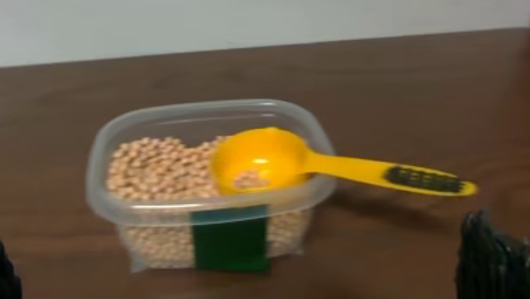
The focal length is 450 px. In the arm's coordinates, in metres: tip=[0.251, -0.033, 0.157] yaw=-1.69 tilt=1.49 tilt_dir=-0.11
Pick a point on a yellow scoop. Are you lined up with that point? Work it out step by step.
Yellow scoop: at (262, 159)
Where the gripper would land if lowered straight down: below the image
Offset right in the image ~ 0.023 m
Offset up in the image ~ 0.192 m
Image right, in the arm's axes = (cos(yaw), sin(yaw)) = (cos(-1.69), sin(-1.69)) = (-0.119, -0.993)
Image up, in the arm's axes = (-sin(yaw), cos(yaw)) = (0.993, -0.119)
Move = offset right * image right + offset up * image up = 0.023 * (-0.119, -0.993) + 0.192 * (0.993, -0.119) = (0.188, -0.046) m
Goal = tip + move = (0.251, -0.033) + (0.188, -0.046) = (0.439, -0.079) m
Distance to move = sqrt(0.188**2 + (-0.046)**2) = 0.194 m
Lined up (within 0.02 m)? 0.194 >= 0.02, so no
